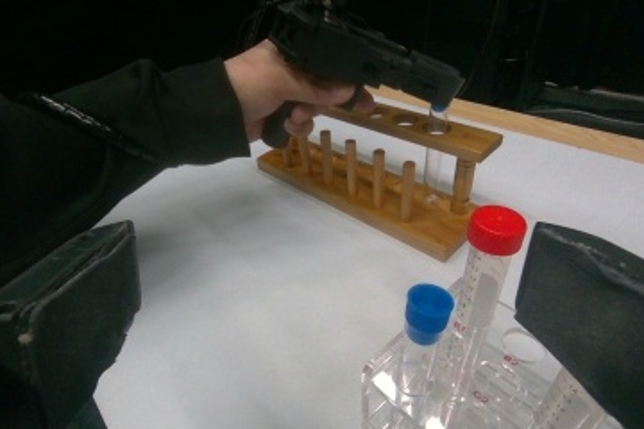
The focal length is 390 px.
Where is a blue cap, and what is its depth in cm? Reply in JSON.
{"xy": [428, 299], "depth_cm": 14.3}
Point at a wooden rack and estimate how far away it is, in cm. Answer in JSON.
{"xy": [417, 213], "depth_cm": 34.1}
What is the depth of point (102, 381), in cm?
26.2
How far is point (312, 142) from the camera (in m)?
0.46
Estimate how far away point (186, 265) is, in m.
0.35
